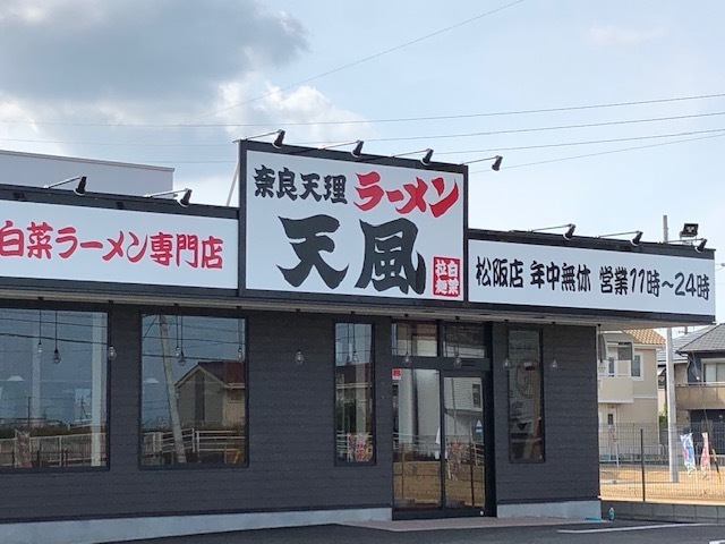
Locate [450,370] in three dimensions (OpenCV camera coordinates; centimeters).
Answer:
(145, 162, 1966)

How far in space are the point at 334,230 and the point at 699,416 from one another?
47769 millimetres

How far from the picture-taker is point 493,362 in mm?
20047

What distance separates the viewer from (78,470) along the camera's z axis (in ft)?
52.5

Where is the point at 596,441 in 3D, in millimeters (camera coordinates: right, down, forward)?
(4154, 3007, 21156)

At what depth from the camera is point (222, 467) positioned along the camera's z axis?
17188 millimetres

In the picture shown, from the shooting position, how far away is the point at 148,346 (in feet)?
54.8

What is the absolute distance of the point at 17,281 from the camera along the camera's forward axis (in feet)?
46.6

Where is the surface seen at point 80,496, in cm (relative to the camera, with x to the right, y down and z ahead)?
(-378, 302, 1598)

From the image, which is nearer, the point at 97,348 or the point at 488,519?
the point at 97,348

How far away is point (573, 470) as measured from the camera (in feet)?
68.4

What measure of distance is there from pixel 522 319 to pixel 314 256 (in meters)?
4.88

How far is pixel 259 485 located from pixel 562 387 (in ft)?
20.2

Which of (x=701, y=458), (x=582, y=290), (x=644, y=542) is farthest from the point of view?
(x=701, y=458)

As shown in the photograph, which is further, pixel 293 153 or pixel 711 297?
pixel 711 297

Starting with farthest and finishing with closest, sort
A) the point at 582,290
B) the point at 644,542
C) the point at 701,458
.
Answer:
the point at 701,458 → the point at 582,290 → the point at 644,542

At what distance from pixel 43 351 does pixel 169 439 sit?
7.24 feet

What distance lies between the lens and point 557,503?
20500 millimetres

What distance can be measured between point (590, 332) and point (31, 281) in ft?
35.3

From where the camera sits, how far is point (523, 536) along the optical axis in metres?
16.5

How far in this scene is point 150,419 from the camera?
54.6ft

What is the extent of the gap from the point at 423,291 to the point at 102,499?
17.6 feet

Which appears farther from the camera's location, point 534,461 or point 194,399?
point 534,461
